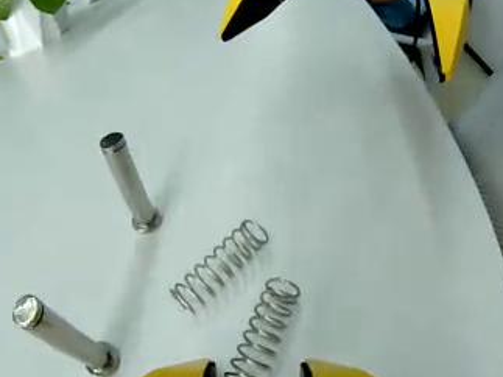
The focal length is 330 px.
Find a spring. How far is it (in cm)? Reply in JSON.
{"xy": [211, 276], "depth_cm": 15.1}
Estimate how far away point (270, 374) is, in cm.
12.2
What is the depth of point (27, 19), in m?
0.37
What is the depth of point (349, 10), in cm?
40.9
